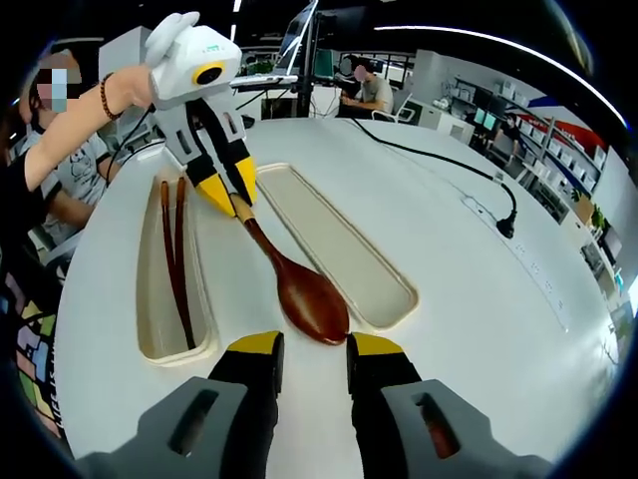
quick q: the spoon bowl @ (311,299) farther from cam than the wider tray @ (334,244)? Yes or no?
No.
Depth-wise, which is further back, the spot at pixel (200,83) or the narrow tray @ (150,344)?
The spot at pixel (200,83).
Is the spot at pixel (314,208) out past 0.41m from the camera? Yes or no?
No.
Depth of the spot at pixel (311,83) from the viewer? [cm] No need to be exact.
56cm.
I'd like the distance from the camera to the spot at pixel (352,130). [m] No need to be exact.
0.47m.
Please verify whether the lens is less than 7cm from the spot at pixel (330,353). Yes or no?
No.
